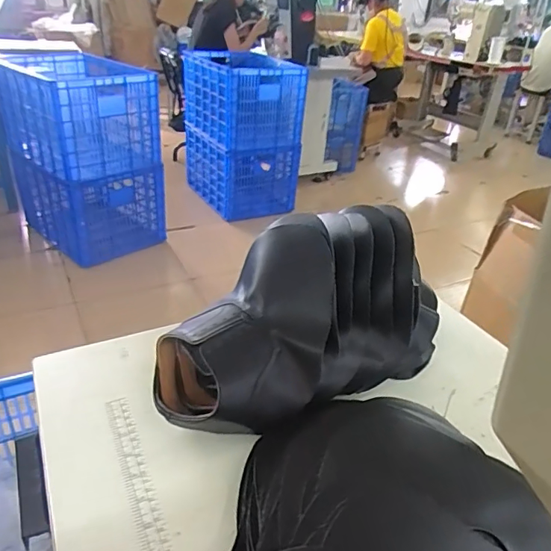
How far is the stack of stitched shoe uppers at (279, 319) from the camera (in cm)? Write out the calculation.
Edges: (153, 399), (437, 298)
Real size ≈ 30.5 cm
Apparent size = √((437 − 153)² + (399 − 298)²) = 301 px
Focal length ≈ 480 px
Distance = focal length × real size ÷ apparent size = 480 × 30.5 ÷ 301 = 48.6 cm
